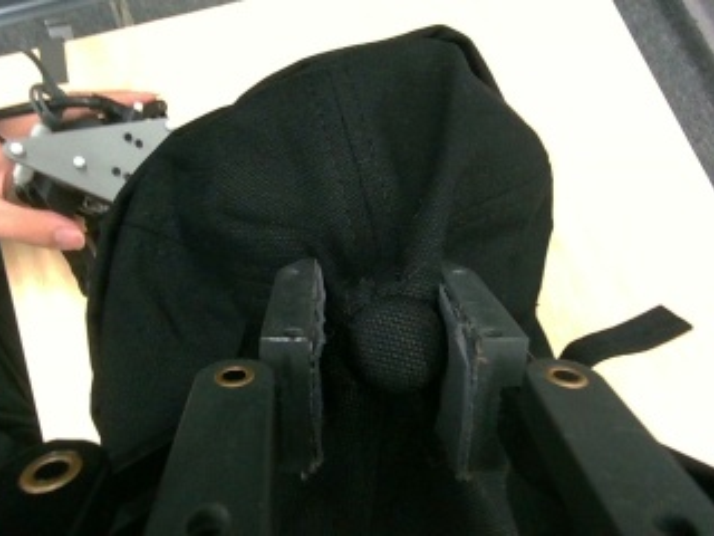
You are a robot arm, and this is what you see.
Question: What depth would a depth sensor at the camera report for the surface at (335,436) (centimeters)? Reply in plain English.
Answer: It's about 10.3 centimeters away.

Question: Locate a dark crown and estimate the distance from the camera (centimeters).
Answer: (351,190), 12.8 centimeters

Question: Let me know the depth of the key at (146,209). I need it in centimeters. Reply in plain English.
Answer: I don't see any key in this image.

